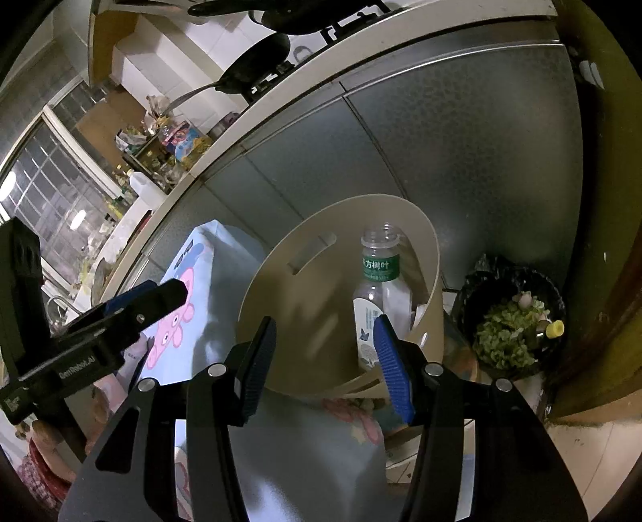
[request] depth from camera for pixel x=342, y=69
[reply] around 28.2 cm
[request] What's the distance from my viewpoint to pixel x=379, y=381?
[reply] around 14.7 cm
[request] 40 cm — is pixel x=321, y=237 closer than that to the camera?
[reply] yes
